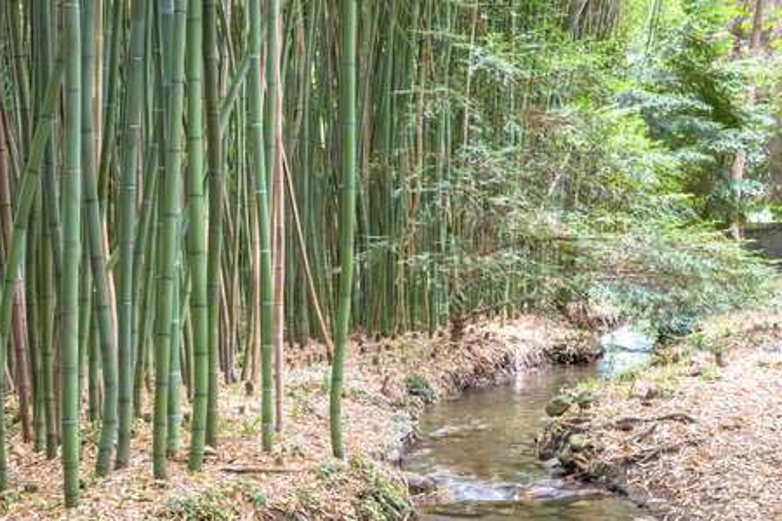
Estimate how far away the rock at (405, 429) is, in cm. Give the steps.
Edge pixels: (405, 414), (405, 444)
True size ≈ 16.2 cm
Apparent size = 444 − 414 = 30 px
Focal length ≈ 770 px
Distance from the camera = focal length × true size / apparent size = 770 × 16.2 / 30 = 415.8 cm
